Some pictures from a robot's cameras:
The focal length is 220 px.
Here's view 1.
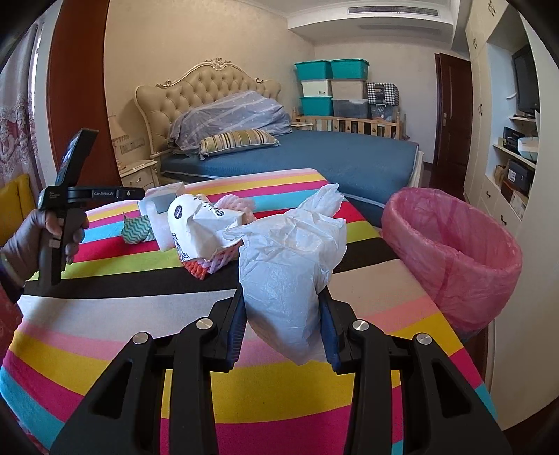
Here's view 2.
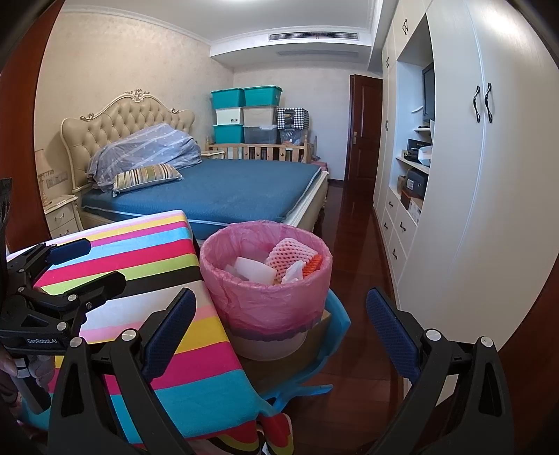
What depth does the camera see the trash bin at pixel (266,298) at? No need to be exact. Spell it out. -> twenty-eight centimetres
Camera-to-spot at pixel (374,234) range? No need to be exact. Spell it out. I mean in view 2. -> two hundred nineteen centimetres
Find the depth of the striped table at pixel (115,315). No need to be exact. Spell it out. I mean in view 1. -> seventeen centimetres
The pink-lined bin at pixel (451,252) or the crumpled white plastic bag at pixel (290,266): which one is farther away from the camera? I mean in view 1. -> the pink-lined bin
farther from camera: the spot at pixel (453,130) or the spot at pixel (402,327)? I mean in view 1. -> the spot at pixel (453,130)
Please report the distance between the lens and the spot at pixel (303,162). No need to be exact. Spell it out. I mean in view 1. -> one hundred six centimetres
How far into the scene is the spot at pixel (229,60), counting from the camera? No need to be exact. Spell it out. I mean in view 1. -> two hundred three centimetres
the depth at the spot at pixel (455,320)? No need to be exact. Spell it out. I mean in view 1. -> seventeen centimetres
